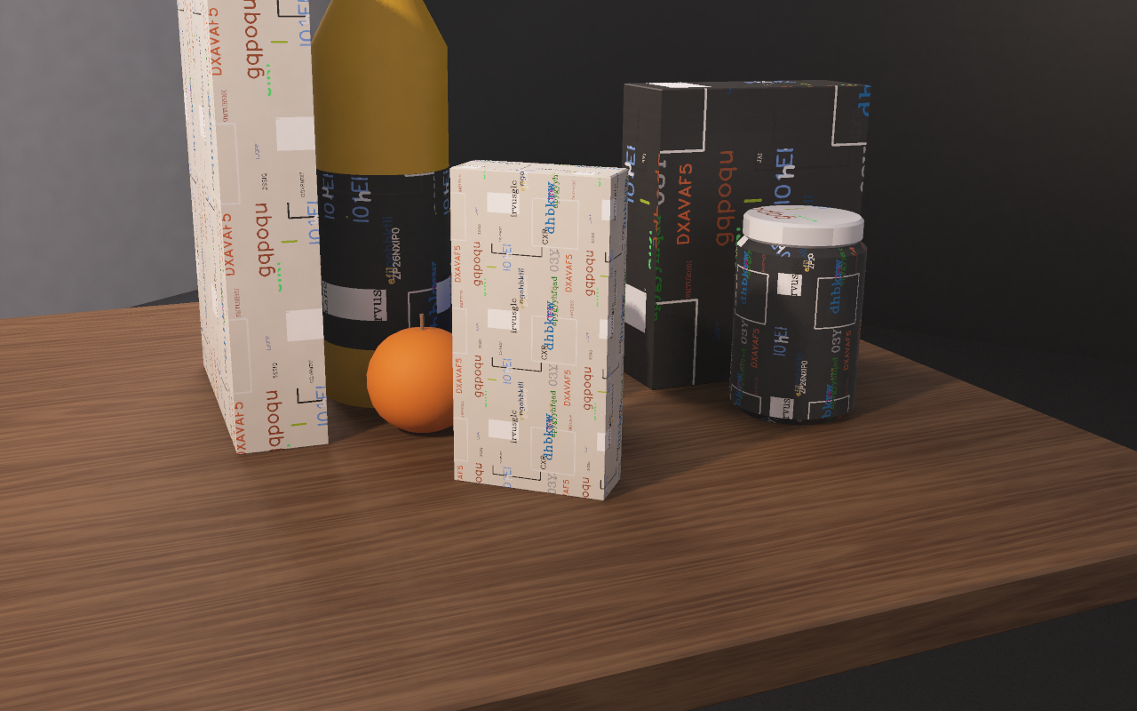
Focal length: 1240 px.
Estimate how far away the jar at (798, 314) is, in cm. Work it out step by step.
Actual size ≈ 14.3 cm
Endpoints: (792, 424), (804, 205)
Size in pixels = √((804 − 792)² + (424 − 205)²) = 219 px
Distance = focal length × actual size ÷ size in pixels = 1240 × 14.3 ÷ 219 = 81.0 cm
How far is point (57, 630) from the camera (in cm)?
53.8
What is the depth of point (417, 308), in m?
0.817
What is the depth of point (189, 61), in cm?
79.8
